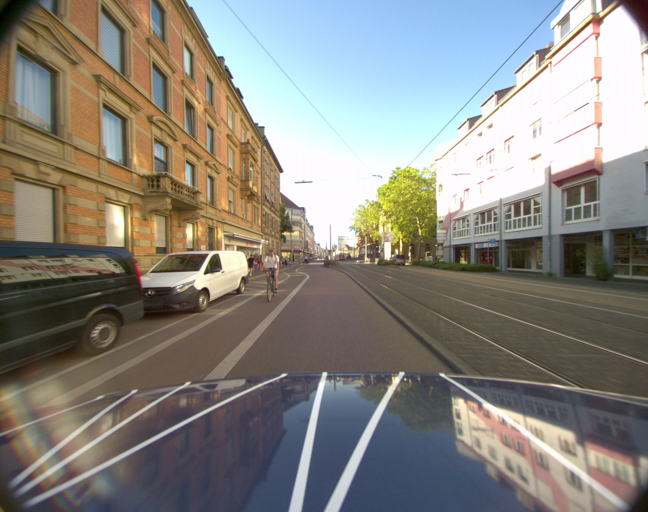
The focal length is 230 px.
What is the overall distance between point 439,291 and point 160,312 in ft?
33.7

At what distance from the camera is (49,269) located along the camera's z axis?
3.21 meters

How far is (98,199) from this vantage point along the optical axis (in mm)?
8328

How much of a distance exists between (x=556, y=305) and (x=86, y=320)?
1185cm

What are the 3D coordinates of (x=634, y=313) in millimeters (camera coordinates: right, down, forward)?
(9252, 1628, 6811)

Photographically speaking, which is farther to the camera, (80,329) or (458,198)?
(458,198)

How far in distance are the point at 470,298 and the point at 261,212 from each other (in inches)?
998

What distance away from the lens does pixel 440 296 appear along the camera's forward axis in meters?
8.88

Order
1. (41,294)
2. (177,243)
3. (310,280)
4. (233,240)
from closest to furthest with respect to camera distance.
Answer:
(41,294) < (177,243) < (310,280) < (233,240)

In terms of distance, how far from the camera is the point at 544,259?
56.8 feet

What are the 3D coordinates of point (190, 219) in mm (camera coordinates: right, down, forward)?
(-7994, -2303, 13448)

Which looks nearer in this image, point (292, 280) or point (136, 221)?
point (136, 221)

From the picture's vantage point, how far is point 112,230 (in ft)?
29.9

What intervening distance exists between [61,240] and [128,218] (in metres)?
2.69

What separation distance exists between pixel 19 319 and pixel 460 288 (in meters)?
13.1

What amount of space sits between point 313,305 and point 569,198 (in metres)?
21.3

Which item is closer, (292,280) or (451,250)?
(292,280)

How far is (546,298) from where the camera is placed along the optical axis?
29.9ft

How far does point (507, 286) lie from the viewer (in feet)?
42.2

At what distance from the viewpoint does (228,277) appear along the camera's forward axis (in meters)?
8.43

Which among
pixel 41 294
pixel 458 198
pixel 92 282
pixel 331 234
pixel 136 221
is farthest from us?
pixel 331 234

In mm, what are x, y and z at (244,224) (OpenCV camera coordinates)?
(-8062, -3361, 22659)

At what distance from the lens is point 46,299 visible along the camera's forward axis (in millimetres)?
3149
